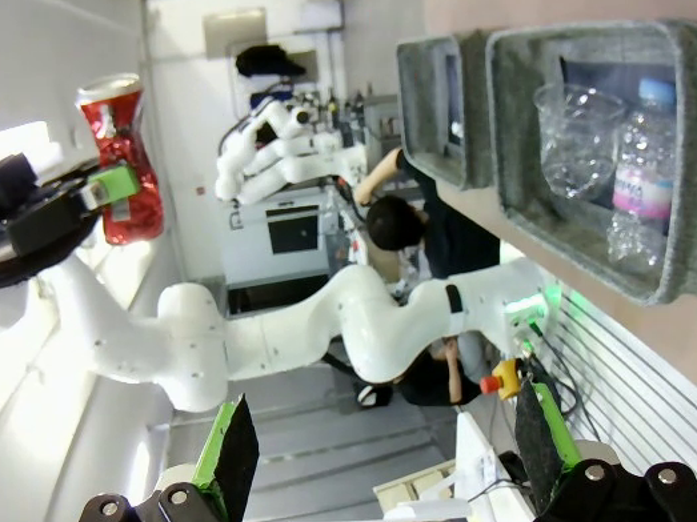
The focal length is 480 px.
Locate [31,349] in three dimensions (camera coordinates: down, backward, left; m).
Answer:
(0.433, -2.094, 1.625)

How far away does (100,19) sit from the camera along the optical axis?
12.032ft

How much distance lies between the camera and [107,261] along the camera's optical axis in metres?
3.36

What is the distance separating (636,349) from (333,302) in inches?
20.62

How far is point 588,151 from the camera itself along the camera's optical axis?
0.46 meters

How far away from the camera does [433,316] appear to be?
86.1cm

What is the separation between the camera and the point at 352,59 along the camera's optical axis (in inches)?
201.44

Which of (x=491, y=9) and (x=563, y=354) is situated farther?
(x=563, y=354)

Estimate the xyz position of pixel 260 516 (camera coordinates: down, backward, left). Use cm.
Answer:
(191.2, -329.0, 68.1)

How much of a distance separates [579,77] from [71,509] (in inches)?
108.33

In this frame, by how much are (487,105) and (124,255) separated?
3.71 metres

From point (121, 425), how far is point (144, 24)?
14.359ft

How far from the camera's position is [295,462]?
12.232 feet

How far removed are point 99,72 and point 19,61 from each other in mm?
1393

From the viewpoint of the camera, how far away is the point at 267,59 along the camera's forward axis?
17.031 ft

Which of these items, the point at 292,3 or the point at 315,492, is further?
the point at 292,3

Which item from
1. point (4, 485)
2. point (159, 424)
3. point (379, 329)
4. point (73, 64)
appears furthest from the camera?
point (159, 424)

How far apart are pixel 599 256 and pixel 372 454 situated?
367.7cm

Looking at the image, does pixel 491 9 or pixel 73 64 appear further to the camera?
pixel 73 64

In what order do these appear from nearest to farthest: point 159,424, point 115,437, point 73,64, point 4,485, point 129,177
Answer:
point 129,177, point 4,485, point 115,437, point 73,64, point 159,424

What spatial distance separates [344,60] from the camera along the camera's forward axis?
5442 millimetres

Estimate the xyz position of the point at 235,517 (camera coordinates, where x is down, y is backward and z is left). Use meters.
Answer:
(0.066, -0.111, 0.030)

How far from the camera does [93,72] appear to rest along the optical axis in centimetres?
351.5
